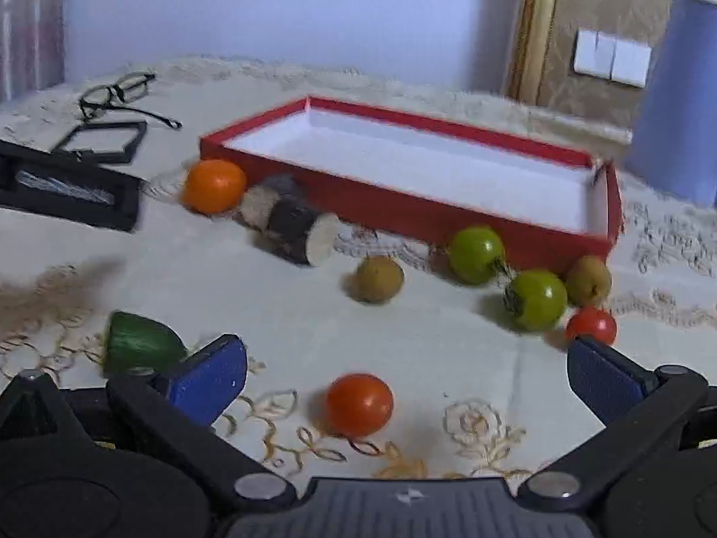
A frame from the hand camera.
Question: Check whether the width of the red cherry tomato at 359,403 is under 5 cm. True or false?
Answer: True

